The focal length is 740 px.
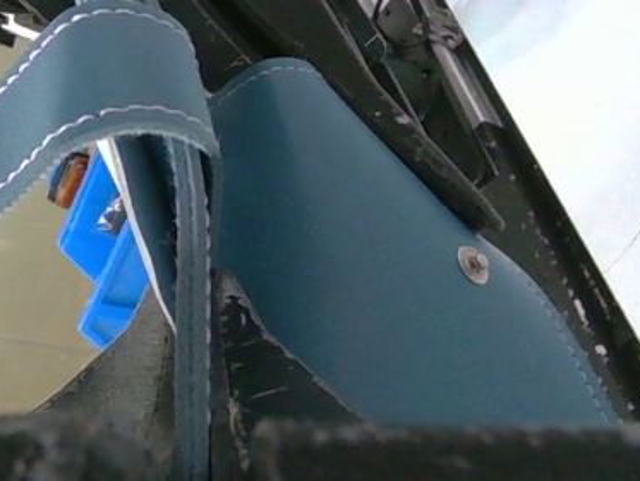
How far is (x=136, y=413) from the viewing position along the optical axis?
78 mm

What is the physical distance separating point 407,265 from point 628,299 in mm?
314

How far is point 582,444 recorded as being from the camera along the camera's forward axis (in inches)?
1.44

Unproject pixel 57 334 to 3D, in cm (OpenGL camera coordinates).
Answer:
(-66.6, -23.8, -180.7)

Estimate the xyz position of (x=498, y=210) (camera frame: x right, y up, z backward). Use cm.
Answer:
(11.3, 2.0, -50.4)

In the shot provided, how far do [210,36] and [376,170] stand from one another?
5.2 centimetres

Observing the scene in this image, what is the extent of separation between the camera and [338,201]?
0.15m

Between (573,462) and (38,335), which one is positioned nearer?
(573,462)

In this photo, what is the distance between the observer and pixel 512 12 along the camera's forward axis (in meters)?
0.53

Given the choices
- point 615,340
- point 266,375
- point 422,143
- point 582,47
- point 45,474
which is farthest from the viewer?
point 582,47

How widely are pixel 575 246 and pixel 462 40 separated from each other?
190 mm

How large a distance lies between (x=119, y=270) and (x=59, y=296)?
1.08 metres

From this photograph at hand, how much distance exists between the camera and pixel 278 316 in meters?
0.13

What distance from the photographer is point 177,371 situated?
90mm

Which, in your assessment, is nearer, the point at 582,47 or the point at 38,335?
the point at 582,47

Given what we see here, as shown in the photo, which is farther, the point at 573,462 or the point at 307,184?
the point at 307,184

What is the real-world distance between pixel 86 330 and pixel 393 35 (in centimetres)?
43.4

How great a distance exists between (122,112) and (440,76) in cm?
49.4

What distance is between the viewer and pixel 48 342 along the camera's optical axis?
1.82 meters

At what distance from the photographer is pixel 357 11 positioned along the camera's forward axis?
0.735 ft

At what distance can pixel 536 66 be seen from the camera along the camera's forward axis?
50.6 centimetres

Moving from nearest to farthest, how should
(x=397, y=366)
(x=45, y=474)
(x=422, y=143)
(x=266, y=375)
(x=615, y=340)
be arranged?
(x=45, y=474)
(x=266, y=375)
(x=397, y=366)
(x=422, y=143)
(x=615, y=340)

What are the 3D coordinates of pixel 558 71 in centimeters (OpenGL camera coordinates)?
(14.8, 10.8, -49.0)
